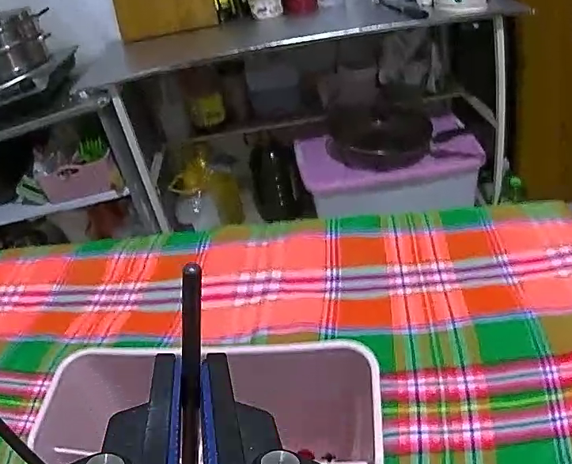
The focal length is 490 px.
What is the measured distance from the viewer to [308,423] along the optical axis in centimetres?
23.1

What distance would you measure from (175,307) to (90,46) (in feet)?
4.39

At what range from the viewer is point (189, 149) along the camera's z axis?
158.7 cm

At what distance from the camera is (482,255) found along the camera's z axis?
0.44 metres

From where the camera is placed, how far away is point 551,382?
300mm

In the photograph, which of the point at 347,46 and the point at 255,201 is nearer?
the point at 347,46

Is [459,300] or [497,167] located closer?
[459,300]

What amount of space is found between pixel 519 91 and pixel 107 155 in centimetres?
119.9

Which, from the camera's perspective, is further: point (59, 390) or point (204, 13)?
point (204, 13)

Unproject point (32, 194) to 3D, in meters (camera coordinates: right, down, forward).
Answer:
(-0.715, -0.112, 1.253)

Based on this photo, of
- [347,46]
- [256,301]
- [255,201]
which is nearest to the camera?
[256,301]

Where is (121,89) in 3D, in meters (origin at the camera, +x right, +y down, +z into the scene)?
(-0.406, -0.367, 1.150)

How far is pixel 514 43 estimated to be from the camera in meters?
1.25

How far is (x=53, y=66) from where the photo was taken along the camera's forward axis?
1.17m

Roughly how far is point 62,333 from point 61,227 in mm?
1258

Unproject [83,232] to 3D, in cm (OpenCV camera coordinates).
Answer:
(-69.3, -0.2, 157.5)

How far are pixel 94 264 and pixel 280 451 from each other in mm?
491

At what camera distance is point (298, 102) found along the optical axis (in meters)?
1.50

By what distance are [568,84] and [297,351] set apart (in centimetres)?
149.1

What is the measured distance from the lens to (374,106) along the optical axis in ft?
4.68

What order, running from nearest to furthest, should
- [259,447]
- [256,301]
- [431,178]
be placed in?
[259,447], [256,301], [431,178]

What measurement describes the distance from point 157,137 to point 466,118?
0.96m

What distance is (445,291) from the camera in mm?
407
